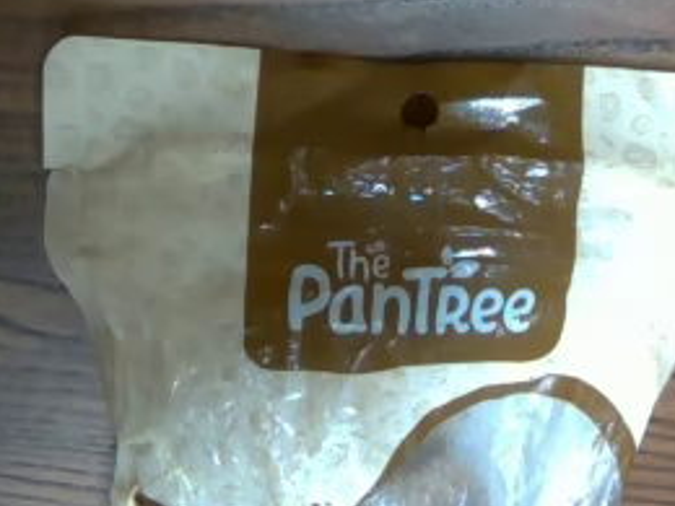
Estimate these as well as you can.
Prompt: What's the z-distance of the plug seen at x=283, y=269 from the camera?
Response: I don't see the plug anywhere in the frame.

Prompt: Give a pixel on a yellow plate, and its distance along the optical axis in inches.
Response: I can't spot any yellow plate.

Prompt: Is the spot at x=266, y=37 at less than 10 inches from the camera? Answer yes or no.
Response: yes

